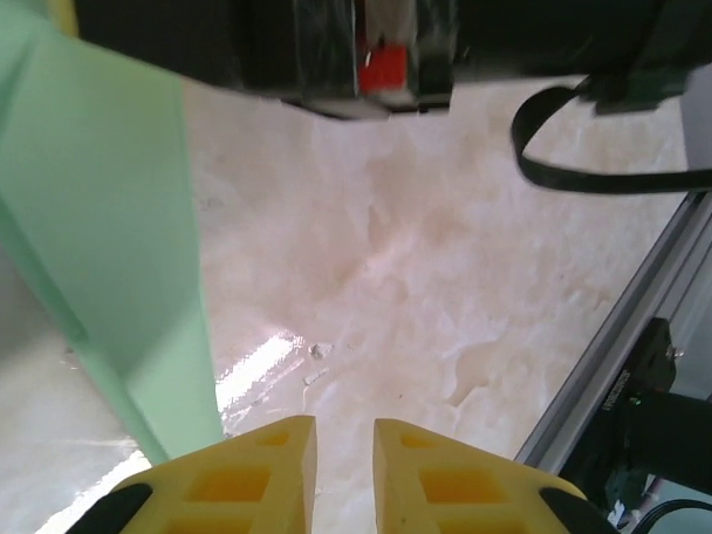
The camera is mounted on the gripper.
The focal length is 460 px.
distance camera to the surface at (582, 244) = 31.1 cm
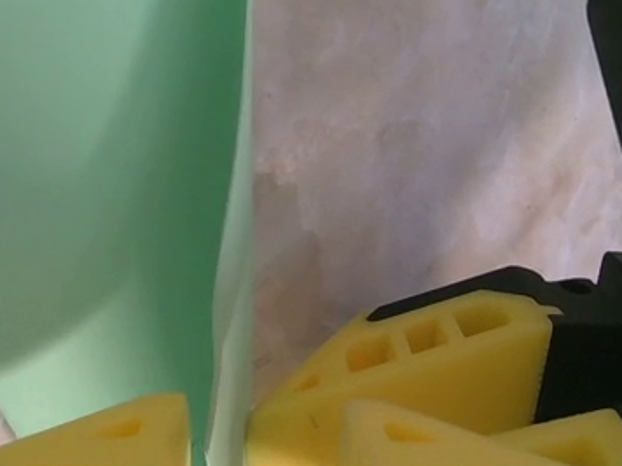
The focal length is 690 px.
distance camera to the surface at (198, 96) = 12.2 cm
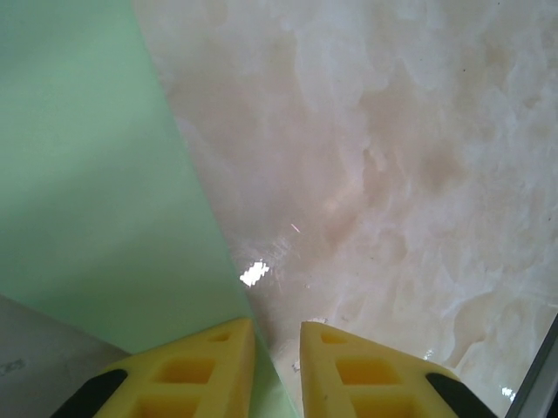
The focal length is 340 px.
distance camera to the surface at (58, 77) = 6.8 cm
